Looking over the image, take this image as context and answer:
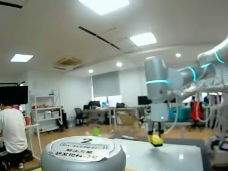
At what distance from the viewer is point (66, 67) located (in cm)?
509.0

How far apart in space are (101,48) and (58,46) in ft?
4.142

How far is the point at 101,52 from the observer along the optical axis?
13.660ft

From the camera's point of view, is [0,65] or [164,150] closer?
[164,150]

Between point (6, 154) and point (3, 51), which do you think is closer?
point (6, 154)

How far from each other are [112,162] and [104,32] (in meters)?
3.191

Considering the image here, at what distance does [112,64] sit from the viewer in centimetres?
525.6

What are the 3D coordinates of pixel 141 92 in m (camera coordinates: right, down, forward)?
(1.181, 0.258, 5.544)

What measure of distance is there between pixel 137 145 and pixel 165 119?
0.265 m

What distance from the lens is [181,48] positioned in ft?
12.257

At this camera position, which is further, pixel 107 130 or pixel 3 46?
pixel 107 130

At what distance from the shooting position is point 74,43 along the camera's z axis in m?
3.284

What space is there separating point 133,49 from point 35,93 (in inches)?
153.57

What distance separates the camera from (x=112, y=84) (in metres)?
5.933

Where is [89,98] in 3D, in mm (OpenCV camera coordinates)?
(-1181, 627, 6258)

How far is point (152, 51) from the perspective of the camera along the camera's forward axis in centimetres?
410.5

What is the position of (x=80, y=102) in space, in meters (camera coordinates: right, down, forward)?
(-1.568, 0.769, 5.938)

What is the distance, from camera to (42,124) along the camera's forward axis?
4242 millimetres

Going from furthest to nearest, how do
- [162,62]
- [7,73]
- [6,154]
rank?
[7,73] > [6,154] > [162,62]

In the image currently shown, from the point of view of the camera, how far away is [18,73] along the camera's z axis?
14.852ft

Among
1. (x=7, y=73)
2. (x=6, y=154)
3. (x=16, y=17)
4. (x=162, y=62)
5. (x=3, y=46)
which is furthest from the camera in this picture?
(x=7, y=73)

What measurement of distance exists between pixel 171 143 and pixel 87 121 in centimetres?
550.5

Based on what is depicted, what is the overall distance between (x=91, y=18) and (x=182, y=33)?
7.445 ft
